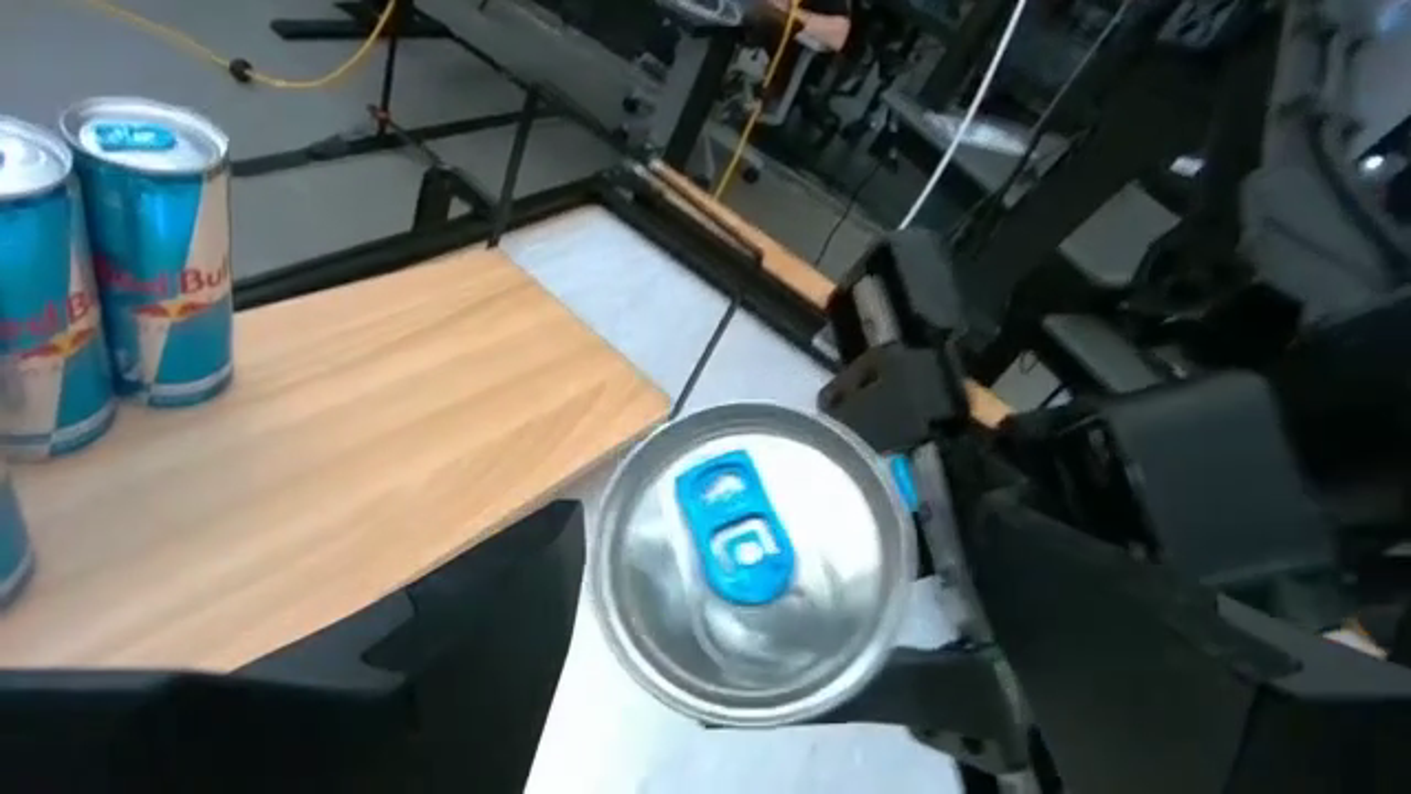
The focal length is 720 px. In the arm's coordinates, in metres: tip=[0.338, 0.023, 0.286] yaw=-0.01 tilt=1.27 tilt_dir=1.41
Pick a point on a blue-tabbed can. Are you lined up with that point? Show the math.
Blue-tabbed can: pixel (56, 378)
Going straight down, the gripper lands at: (756, 555)
Offset right in the image ~ -0.214 m
Offset up in the image ~ 0.158 m
Image right, in the arm's axes = (cos(yaw), sin(yaw)) = (cos(-0.01), sin(-0.01)) = (1.000, -0.010)
Image up, in the arm's axes = (-sin(yaw), cos(yaw)) = (0.010, 1.000)
Move = offset right * image right + offset up * image up = -0.214 * (1.000, -0.010) + 0.158 * (0.010, 1.000) = (-0.212, 0.160) m
New position = tip + move = (0.338, 0.023) + (-0.212, 0.160) = (0.126, 0.183) m
Distance to move = sqrt((-0.212)**2 + 0.160**2) = 0.266 m
Lined up (within 0.02 m)? 0.266 >= 0.02, so no
